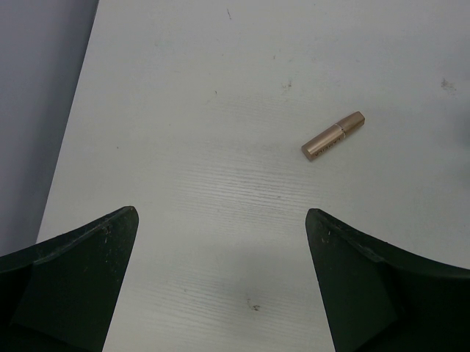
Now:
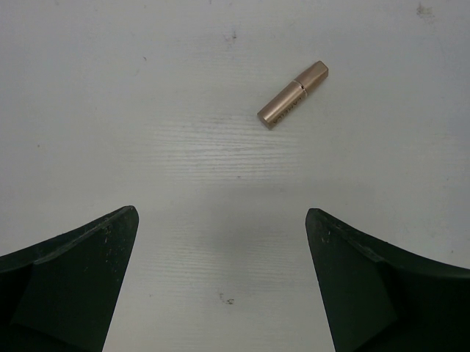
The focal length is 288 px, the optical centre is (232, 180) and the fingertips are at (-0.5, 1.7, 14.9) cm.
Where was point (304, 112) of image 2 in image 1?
[341, 151]
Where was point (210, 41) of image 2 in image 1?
[269, 86]
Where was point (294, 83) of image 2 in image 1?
[335, 126]
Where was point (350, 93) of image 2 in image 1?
[382, 141]
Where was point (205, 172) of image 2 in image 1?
[251, 189]
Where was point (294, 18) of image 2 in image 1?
[340, 77]
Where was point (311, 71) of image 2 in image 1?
[351, 118]
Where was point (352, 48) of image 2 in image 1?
[385, 106]
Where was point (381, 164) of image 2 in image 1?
[405, 204]
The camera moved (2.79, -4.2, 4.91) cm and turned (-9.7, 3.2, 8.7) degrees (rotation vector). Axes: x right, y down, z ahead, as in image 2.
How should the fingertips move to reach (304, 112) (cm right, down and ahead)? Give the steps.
In image 1: (341, 151)
Lens distortion: small
Without the rotation = (341, 151) rotated by (9.7, -3.2, -8.7) degrees = (317, 86)
Shift in y = 86 - 112 = -26 px
Pixels from centre = 86 - 180 = -94 px
Depth = (focal length * move down - pixels from centre * move ahead) / shift = (288 * (-4.2) - (-94) * 4.91) / (-26) = (-1209.6 - (-461.54)) / (-26) = -748.06 / (-26) = 28.8 cm
Right of the camera = (x - centre x) * depth / focal length = (304 - 232) * 28.8 / 288 = 7.2 cm
Down from the camera = (y - centre y) * depth / focal length = (112 - 180) * 28.8 / 288 = -6.8 cm
Offset = (right, down, depth) - fingertips = (7.2, -6.8, 28.8) - (-0.5, 1.7, 14.9) = (7.7, -8.5, 13.9) cm
Between the fingers? no
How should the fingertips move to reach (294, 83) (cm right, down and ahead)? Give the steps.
In image 1: (335, 126)
Lens distortion: small
Without the rotation = (335, 126) rotated by (9.7, -3.2, -8.7) degrees = (309, 60)
Shift in y = 60 - 83 = -23 px
Pixels from centre = 60 - 180 = -120 px
Depth = (focal length * move down - pixels from centre * move ahead) / shift = (288 * (-4.2) - (-120) * 4.91) / (-23) = (-1209.6 - (-589.2)) / (-23) = -620.4 / (-23) = 27.0 cm
Right of the camera = (x - centre x) * depth / focal length = (294 - 232) * 27.0 / 288 = 5.8 cm
Down from the camera = (y - centre y) * depth / focal length = (83 - 180) * 27.0 / 288 = -9.1 cm
Offset = (right, down, depth) - fingertips = (5.8, -9.1, 27.0) - (-0.5, 1.7, 14.9) = (6.3, -10.8, 12.1) cm
Between the fingers? no
